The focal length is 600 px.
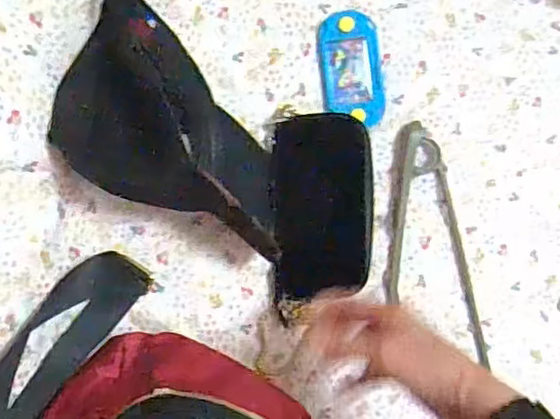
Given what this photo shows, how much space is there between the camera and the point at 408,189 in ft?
2.183

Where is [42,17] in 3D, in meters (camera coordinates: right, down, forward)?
(-0.223, -0.180, 0.558)

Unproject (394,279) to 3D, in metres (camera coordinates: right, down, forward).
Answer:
(0.127, 0.077, 0.668)

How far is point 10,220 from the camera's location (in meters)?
0.549

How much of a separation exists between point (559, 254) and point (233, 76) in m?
0.430

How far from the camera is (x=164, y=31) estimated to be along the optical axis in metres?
0.602

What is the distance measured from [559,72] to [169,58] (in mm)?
449

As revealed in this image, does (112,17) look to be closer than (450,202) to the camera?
Yes

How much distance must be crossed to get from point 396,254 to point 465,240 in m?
0.083

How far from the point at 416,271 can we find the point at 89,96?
395 millimetres

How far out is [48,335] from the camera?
23.23 inches

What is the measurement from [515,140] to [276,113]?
0.912 feet

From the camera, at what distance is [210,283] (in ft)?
2.055

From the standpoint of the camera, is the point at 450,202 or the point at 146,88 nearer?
the point at 146,88

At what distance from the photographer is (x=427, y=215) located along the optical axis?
673mm

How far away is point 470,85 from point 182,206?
349 mm

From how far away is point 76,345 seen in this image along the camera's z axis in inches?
23.44

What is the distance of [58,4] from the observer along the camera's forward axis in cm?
56.6

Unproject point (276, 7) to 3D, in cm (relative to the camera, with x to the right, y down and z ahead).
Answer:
(-0.4, -21.9, 64.3)

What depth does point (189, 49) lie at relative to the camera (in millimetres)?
613

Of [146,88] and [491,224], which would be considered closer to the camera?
[146,88]
